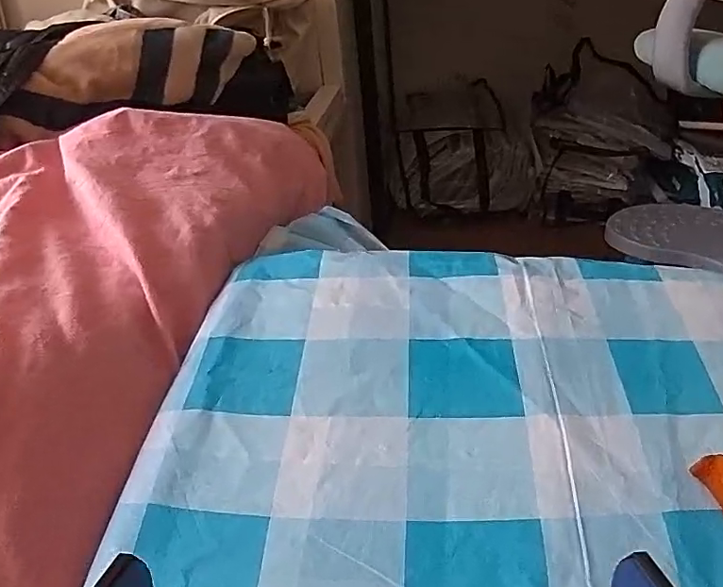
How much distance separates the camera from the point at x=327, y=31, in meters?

around 0.878 m

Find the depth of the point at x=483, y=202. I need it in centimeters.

around 130.4 cm

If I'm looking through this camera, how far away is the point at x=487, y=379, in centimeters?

around 28.0 cm

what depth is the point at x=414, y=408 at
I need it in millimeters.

around 268 mm

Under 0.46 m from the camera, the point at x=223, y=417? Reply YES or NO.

YES

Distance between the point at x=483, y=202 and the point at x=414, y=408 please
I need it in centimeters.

around 109.9 cm

